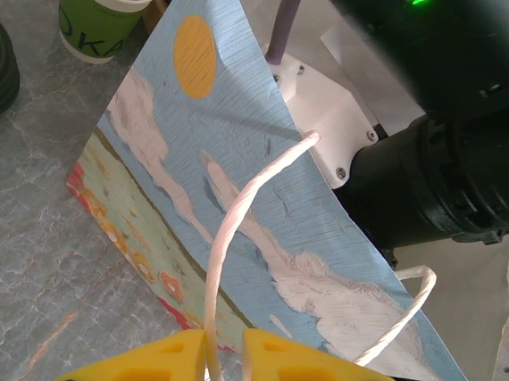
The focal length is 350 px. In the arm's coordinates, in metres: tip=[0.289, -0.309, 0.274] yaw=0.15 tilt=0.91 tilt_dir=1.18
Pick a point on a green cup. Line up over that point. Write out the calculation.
Green cup: pixel (98, 27)
Going straight down, the gripper lands at: (62, 330)
Offset right in the picture ≈ -0.010 m (measured in the arm's xy plane; from this camera angle, the point appears right of the landing spot)
Offset up in the picture ≈ 0.267 m
Picture right, in the arm's axes = (cos(yaw), sin(yaw)) = (cos(0.15), sin(0.15)) = (0.989, 0.149)
Picture up, in the arm's axes = (-sin(yaw), cos(yaw)) = (-0.149, 0.989)
Move = offset right * picture right + offset up * picture up = -0.010 * (0.989, 0.149) + 0.267 * (-0.149, 0.989) = (-0.050, 0.263) m
New position = tip + move = (0.289, -0.309) + (-0.050, 0.263) = (0.239, -0.046) m
Length of the move = sqrt((-0.050)^2 + 0.263^2) = 0.268 m
Already lined up (within 0.02 m)? 0.268 >= 0.02, so no
